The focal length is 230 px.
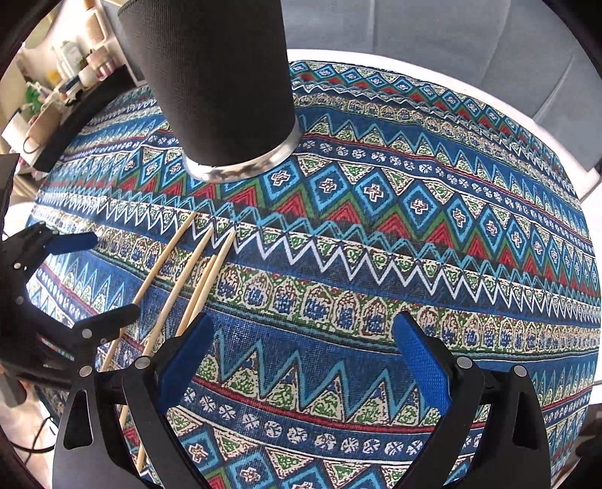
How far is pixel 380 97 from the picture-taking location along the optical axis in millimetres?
216

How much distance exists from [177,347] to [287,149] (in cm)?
16.5

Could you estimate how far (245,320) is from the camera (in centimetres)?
13.2

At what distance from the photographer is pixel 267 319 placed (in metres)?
0.13

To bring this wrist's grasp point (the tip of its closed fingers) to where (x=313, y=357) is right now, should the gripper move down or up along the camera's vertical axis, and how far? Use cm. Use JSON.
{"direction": "down", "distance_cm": 2.4}

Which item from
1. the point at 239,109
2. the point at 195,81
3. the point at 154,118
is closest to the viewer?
the point at 195,81

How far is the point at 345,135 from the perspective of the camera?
0.19 m

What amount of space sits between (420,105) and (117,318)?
0.36 meters

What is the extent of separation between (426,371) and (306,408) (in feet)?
0.24

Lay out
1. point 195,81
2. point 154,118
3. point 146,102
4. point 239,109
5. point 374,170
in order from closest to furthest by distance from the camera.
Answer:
point 195,81 → point 239,109 → point 374,170 → point 154,118 → point 146,102

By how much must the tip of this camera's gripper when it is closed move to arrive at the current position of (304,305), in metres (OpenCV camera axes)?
(0.001, -0.004, 0.005)

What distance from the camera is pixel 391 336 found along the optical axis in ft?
0.40

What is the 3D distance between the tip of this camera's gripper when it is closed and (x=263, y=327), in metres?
0.02

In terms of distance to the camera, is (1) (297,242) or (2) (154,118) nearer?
(1) (297,242)

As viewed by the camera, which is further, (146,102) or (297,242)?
(146,102)

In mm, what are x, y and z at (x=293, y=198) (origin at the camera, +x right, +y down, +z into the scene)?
(-5, -38, 164)

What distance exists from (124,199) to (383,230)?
0.24 m

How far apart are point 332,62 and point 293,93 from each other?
0.11 m

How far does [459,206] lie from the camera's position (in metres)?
0.15

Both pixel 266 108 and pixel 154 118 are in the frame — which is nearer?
pixel 266 108

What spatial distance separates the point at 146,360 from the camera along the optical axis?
6.6 centimetres

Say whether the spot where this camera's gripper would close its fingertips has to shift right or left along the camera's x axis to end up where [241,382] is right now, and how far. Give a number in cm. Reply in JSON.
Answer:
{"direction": "left", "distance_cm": 3.6}

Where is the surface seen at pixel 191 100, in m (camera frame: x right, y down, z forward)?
(-0.069, -0.095, 0.112)

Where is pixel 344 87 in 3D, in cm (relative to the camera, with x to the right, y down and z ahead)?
(5.3, -20.0, 23.0)

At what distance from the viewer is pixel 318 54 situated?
0.921 feet

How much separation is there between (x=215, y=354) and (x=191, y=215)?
0.10 m

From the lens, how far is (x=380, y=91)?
0.738 ft
